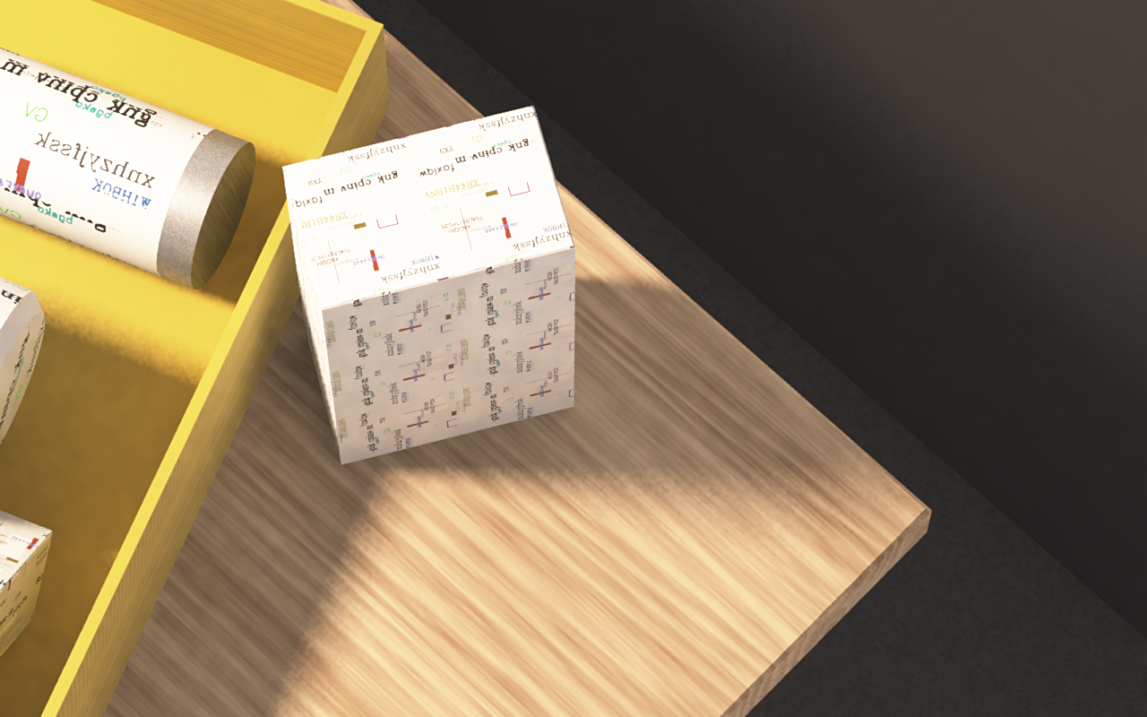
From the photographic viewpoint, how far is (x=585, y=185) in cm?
259.8

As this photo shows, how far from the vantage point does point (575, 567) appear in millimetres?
1763

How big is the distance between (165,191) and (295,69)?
0.349 feet

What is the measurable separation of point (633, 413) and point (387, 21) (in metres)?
0.888

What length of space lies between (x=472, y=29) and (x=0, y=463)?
0.878 metres

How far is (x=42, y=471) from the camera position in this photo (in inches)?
69.86

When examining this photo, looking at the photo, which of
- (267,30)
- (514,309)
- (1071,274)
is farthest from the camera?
(1071,274)

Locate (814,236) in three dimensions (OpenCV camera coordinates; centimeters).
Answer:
(13.2, -6.7, 242.6)

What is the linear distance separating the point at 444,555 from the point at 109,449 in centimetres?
14.2

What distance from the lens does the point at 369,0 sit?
2.642m

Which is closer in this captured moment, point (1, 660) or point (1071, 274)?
point (1, 660)

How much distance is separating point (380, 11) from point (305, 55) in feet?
2.719

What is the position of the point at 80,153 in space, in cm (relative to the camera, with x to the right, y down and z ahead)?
(-19.6, -8.1, 175.8)

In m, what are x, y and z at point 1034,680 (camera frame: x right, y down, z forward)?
(0.259, 0.181, 2.486)

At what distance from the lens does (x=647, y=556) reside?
1765mm

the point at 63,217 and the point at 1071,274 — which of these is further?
the point at 1071,274

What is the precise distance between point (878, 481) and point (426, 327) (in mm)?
217

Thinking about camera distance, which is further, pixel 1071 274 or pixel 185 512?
pixel 1071 274

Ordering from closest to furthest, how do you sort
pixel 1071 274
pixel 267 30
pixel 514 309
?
pixel 514 309 < pixel 267 30 < pixel 1071 274

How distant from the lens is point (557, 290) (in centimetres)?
167.1

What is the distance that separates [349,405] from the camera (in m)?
1.721

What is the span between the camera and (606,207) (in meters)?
2.592

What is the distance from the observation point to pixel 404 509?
1.772 metres
